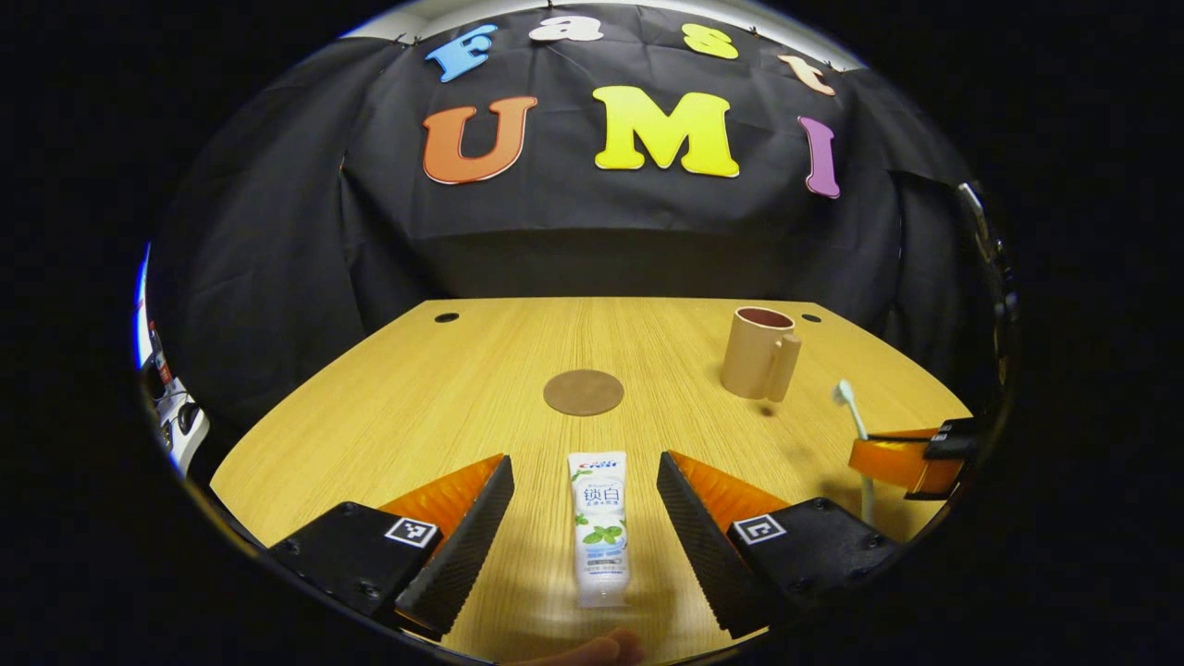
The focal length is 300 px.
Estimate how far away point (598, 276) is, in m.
0.651
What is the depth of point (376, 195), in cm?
51.4
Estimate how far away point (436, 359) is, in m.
0.389
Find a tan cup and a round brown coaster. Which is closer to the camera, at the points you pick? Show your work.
Tan cup: pixel (762, 340), depth ≈ 27.0 cm
Round brown coaster: pixel (581, 391), depth ≈ 32.5 cm
Comparison: 27.0 < 32.5
Answer: tan cup
